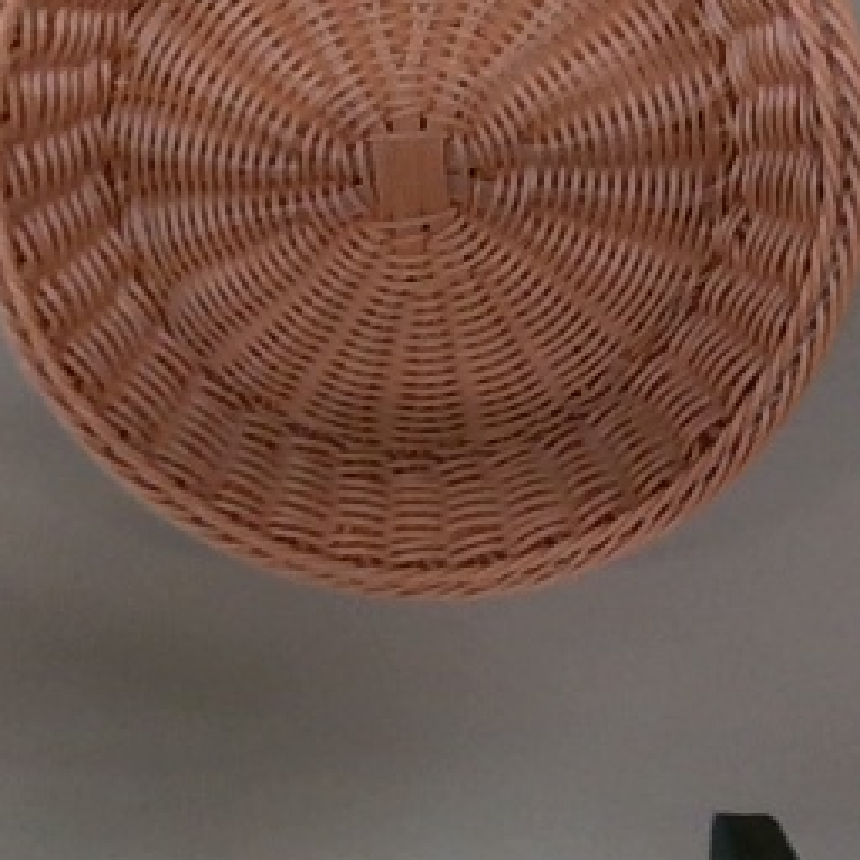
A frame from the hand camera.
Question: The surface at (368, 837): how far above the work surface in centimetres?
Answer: 0.0 cm

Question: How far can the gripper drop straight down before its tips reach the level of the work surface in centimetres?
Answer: 33.7 cm

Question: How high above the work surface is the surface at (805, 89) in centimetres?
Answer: 5.4 cm

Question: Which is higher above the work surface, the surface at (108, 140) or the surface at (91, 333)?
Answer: the surface at (91, 333)

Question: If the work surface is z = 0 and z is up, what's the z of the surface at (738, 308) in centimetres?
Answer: 3.4 cm

